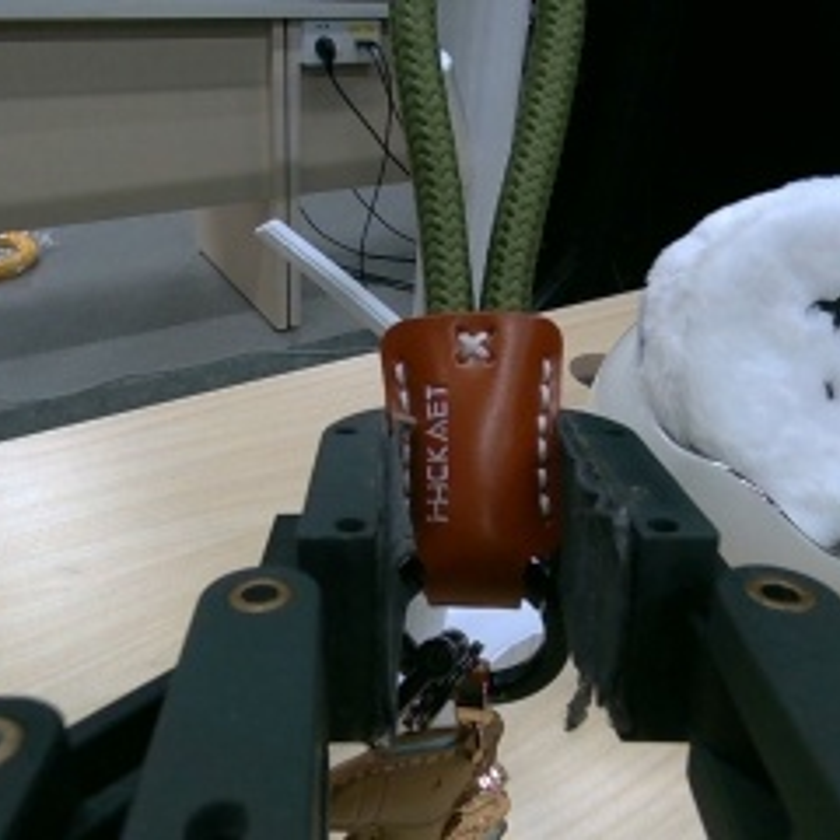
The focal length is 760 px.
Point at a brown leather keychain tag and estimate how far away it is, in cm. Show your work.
Position in the image: (470, 362)
Edges: (472, 313), (472, 603)
Size in pixels = 603 - 313 = 290 px
Real size: about 3.8 cm
Depth = focal length * real size / size in pixels = 760 * 3.8 / 290 = 10.0 cm
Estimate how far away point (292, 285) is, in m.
1.64
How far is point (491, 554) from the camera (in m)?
0.10
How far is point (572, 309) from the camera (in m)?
0.54
